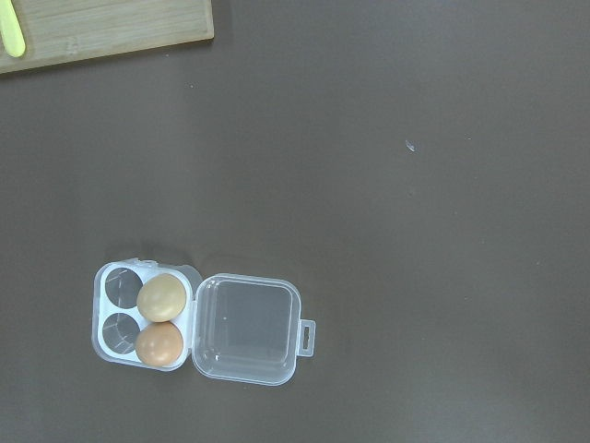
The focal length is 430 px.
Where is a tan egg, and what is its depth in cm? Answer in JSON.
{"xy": [162, 295], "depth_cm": 39.3}
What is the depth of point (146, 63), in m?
0.428
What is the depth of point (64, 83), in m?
0.445
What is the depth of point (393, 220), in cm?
40.3
